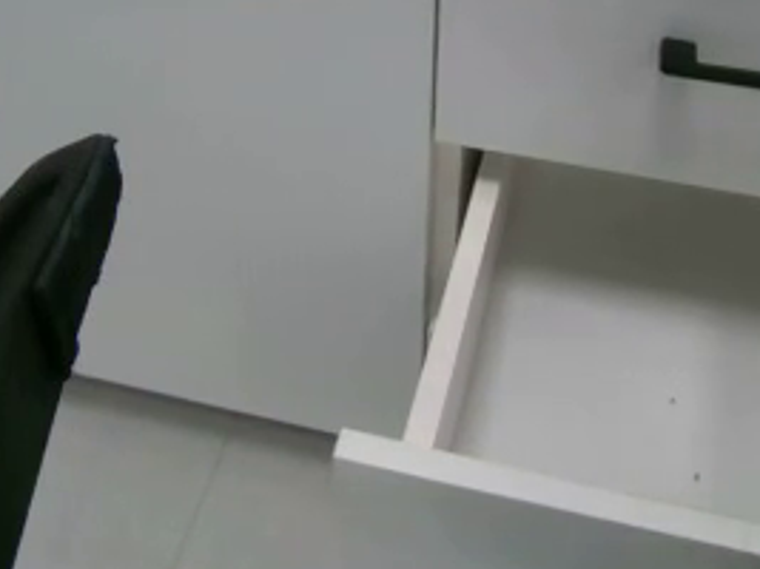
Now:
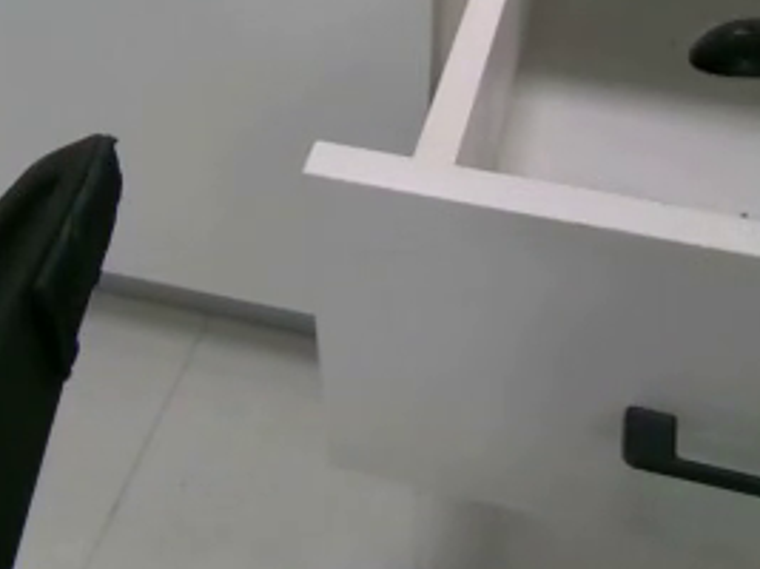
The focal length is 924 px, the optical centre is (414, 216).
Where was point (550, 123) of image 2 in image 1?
[523, 305]
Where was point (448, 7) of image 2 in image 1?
[438, 236]
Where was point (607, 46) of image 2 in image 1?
[569, 239]
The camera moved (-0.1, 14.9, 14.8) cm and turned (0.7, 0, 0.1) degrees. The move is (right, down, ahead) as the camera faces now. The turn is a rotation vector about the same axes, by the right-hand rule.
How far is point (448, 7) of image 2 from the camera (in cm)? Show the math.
Same point in image 1: (438, 236)
Lens distortion: small
Corrected for the turn = (438, 236) rotated by (-0.7, 0, -0.1) degrees = (438, 247)
Disparity in y = 247 - 7 = 240 px
Pixels from centre = 247 - 216 = 31 px
Depth = (focal length * move down - pixels from centre * move ahead) / disparity = (924 * 14.9 - 31 * 14.8) / 240 = (13767.6 - 458.8) / 240 = 13308.8 / 240 = 55.5 cm
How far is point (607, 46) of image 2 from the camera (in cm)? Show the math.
Same point in image 1: (569, 239)
Lens distortion: small
Corrected for the turn = (569, 239) rotated by (-0.7, 0, -0.1) degrees = (569, 250)
Disparity in y = 250 - 46 = 204 px
Pixels from centre = 250 - 216 = 34 px
Depth = (focal length * move down - pixels from centre * move ahead) / disparity = (924 * 14.9 - 34 * 14.8) / 204 = (13767.6 - 503.2) / 204 = 13264.4 / 204 = 65.0 cm
